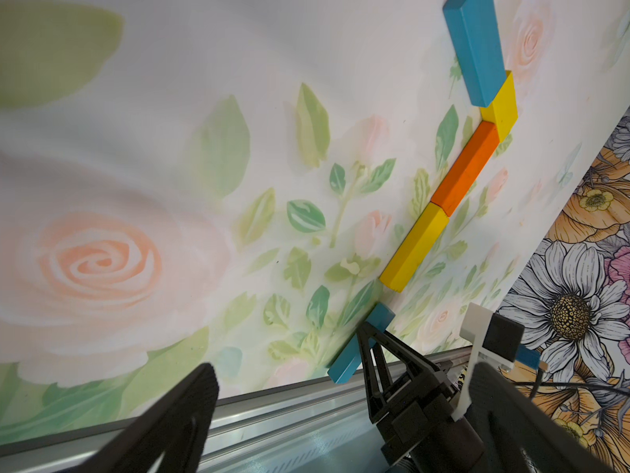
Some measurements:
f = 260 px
Determine if the end effector, advanced 0.098 m along its pointing direction, would still be short of the orange bar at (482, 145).
Answer:
Yes
left or right to line up w/ the orange bar? Tell me briefly.
Answer:
Right, that's it.
Looking at the gripper, is the blue block at (479, 23) off to its left or its right? Answer in a sentence.
Answer:
I'd say right.
How far away is the yellow block at (422, 237) from the hand's fingertips, in m? Round it. Answer in a sentence.
Answer:
It's 0.18 m.
How much further along its pointing direction must the tool tip go to reach the level of the blue block at (479, 23), in m? Round it. Answer in a sentence.
Answer:
It's 0.16 m.
up/down in my cam frame to face the orange bar
Tell me briefly.
Answer:
Should be up.
Am I supposed to move up or down in my camera frame to point at the blue block at (479, 23)? Tell me briefly.
Answer:
Up in the wrist-cam view.
